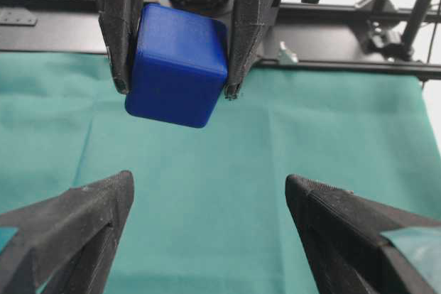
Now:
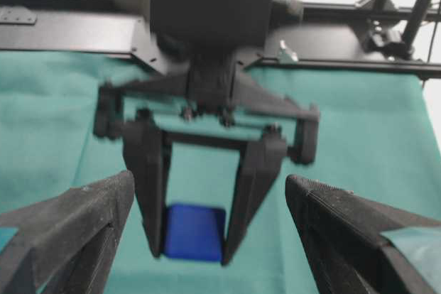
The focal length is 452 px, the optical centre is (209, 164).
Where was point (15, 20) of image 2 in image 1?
[15, 21]
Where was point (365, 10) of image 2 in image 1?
[364, 11]
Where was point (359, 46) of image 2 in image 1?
[359, 47]
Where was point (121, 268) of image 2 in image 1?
[121, 268]
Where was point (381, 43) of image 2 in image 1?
[381, 44]
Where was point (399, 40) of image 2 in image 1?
[399, 41]
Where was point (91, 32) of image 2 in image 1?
[91, 33]
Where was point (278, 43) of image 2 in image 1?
[277, 44]
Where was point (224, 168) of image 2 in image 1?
[223, 169]
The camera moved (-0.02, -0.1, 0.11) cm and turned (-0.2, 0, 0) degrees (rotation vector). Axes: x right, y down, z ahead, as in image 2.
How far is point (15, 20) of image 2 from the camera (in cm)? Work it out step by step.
Match in image 1: (15, 21)
Lens distortion: small
Corrected for the turn = (15, 21) rotated by (0.2, 0, 0) degrees = (15, 19)
Parallax in y = 19 - 20 = -1 px, too small to triangulate
Depth by eye ≈ 73.7 cm
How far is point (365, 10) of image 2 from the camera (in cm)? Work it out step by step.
Match in image 1: (364, 11)
Lens distortion: small
Corrected for the turn = (364, 11) rotated by (0.2, 0, 0) degrees = (364, 9)
Parallax in x = 364 - 365 = -1 px, too small to triangulate
Depth by eye ≈ 79.1 cm
